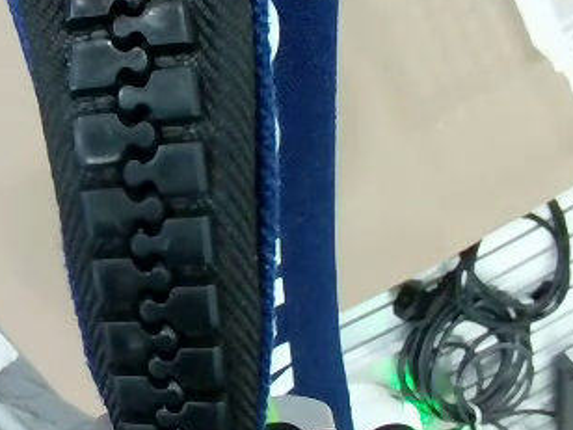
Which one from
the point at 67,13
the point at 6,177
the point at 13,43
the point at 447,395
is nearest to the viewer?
the point at 67,13

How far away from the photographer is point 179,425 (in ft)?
0.266

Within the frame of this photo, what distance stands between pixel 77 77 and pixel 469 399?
2.239 feet

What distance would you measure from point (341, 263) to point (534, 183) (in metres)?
0.150

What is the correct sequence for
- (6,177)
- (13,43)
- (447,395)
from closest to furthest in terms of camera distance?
(13,43) < (6,177) < (447,395)

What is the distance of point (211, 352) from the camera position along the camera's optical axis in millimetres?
76

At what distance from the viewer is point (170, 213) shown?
72 mm

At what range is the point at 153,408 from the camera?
0.262 ft

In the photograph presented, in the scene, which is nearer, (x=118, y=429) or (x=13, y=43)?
(x=118, y=429)

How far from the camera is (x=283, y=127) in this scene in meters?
0.153

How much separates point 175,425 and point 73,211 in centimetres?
3.0

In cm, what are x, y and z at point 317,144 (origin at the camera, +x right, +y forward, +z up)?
(0.7, 15.8, 1.6)

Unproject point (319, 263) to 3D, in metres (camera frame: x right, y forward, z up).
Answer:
(0.008, 0.172, -0.012)

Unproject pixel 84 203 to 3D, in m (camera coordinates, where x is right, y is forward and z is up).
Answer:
(-0.022, 0.072, 0.001)

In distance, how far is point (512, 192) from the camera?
464 millimetres

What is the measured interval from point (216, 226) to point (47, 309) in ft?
1.447

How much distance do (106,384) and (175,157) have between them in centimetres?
3.1

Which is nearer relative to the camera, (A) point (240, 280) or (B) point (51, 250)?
(A) point (240, 280)

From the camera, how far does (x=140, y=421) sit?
0.265 ft

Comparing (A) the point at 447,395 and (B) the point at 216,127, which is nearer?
(B) the point at 216,127

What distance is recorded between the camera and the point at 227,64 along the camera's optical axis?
0.232 ft

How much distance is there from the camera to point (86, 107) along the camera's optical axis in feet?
0.227

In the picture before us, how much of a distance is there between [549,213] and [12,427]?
1.519m
